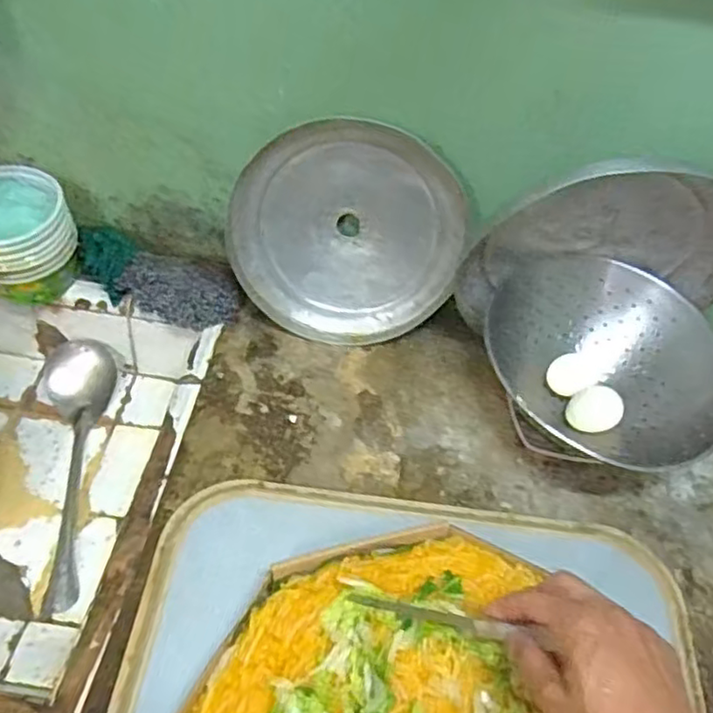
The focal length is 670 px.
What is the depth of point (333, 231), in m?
0.688
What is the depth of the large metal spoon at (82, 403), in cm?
71.8
